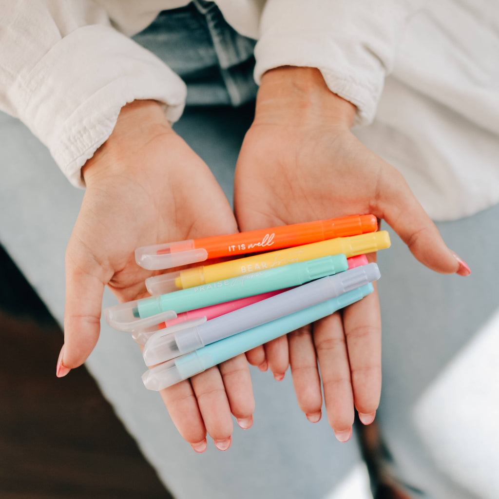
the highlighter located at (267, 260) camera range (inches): 12.4
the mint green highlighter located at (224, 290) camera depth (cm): 30.4
